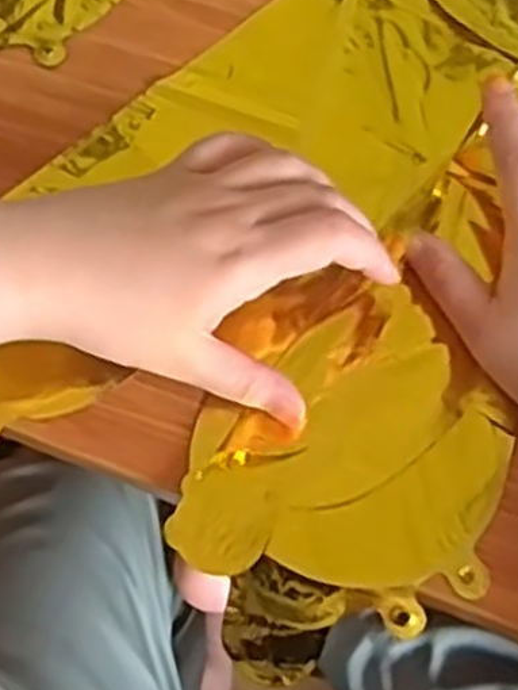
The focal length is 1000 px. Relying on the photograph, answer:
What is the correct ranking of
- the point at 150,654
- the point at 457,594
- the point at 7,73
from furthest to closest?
the point at 150,654, the point at 7,73, the point at 457,594

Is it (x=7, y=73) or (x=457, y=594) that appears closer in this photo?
(x=457, y=594)

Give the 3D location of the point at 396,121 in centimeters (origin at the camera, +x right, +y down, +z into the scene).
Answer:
(6.5, -10.7, 47.3)

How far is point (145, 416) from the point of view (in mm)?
417

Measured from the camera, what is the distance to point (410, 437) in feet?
1.355

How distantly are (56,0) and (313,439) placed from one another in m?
0.263

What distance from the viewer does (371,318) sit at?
0.434 m

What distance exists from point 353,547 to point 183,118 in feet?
0.715

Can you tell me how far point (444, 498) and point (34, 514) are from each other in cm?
32.0

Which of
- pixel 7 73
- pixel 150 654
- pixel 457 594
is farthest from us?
pixel 150 654

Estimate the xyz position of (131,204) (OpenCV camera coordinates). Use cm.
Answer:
(-5.0, -5.6, 39.0)

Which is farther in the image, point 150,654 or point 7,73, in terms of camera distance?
point 150,654

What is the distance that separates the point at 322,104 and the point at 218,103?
0.050 metres

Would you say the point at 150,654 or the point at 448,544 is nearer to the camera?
the point at 448,544

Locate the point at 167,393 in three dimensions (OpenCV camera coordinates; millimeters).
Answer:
(-39, 20, 422)

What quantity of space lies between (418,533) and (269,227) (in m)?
0.133

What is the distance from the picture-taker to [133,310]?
38.5cm

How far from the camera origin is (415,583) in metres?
0.392

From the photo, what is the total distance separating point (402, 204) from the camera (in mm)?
444

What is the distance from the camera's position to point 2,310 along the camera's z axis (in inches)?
14.61

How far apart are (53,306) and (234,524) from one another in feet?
0.364

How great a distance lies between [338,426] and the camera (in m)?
0.416

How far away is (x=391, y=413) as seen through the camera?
0.417 m
